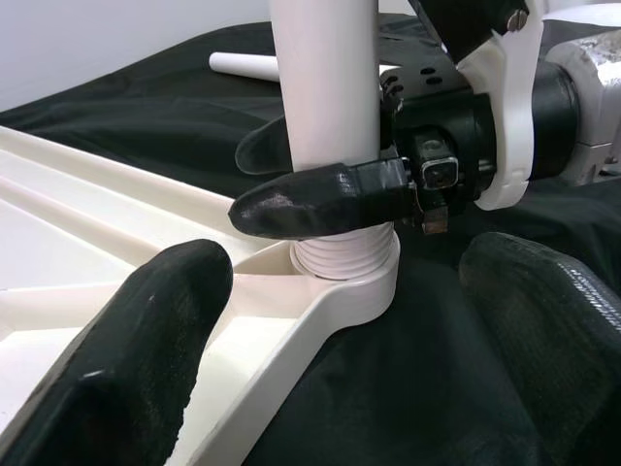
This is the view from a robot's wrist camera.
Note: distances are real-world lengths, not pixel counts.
What distance separates the spot at [473, 247] from the spot at [118, 252]?
Answer: 18.5 cm
distance camera the spot at [49, 104]
Answer: 39.7 cm
Find out if the spot at [169, 66] is farther than 89 cm from the camera
Return a boolean.
Answer: false
